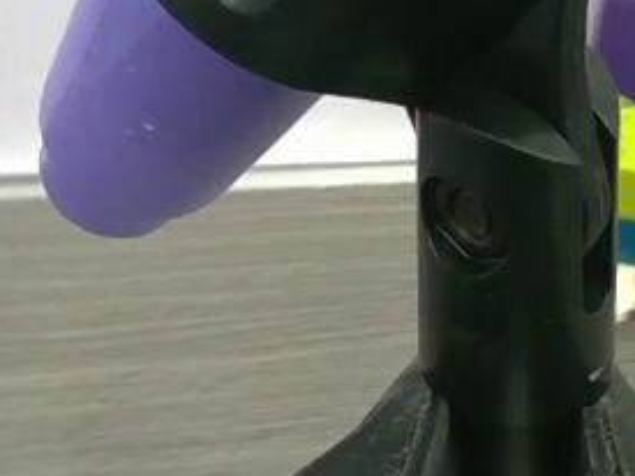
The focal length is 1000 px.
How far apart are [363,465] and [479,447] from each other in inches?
0.94

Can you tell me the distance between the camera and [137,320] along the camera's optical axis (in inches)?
12.78

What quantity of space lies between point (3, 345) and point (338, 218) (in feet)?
0.372

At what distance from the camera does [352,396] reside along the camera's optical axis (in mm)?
300

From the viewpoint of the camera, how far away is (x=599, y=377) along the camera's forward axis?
0.380ft

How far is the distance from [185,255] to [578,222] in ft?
0.840

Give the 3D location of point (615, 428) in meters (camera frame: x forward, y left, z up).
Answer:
(0.105, -0.033, -0.021)

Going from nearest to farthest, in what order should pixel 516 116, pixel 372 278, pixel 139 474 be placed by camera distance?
pixel 516 116, pixel 139 474, pixel 372 278

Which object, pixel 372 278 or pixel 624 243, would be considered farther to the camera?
pixel 372 278

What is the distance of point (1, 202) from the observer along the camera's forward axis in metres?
0.366

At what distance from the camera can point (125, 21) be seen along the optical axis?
116 mm

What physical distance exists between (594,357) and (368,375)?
196 mm

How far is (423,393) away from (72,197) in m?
0.067

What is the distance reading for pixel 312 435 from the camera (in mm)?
290

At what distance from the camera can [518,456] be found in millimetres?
117

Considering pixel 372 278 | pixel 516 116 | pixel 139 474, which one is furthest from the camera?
pixel 372 278

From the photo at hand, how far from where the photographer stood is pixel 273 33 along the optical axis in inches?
3.71

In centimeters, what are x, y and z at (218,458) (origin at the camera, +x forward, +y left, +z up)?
(28.6, 2.6, -6.1)

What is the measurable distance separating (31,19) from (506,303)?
11.26 inches

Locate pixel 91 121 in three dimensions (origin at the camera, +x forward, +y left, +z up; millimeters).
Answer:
(139, 28, 15)

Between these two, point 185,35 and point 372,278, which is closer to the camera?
point 185,35

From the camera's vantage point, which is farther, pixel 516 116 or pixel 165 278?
pixel 165 278

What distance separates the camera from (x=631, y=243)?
294 millimetres
